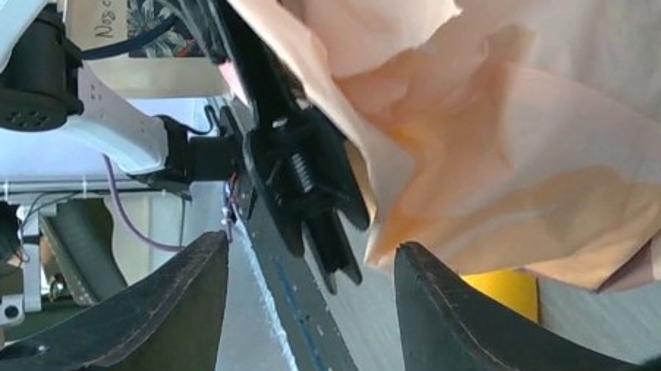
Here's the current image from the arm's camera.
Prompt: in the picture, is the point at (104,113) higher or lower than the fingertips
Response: higher

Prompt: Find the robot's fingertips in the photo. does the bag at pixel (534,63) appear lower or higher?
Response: higher

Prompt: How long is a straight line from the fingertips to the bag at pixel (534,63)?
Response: approx. 7.9 cm

